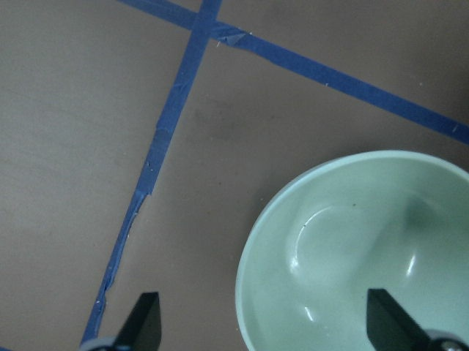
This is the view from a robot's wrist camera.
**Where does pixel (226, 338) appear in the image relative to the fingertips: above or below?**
Below.

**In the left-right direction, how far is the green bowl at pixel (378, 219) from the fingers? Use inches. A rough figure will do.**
Right: 3 inches.

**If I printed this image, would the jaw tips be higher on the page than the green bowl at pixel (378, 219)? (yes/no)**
No.

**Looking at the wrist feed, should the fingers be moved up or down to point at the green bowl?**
Up.

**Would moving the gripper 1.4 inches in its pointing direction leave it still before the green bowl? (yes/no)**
Yes.

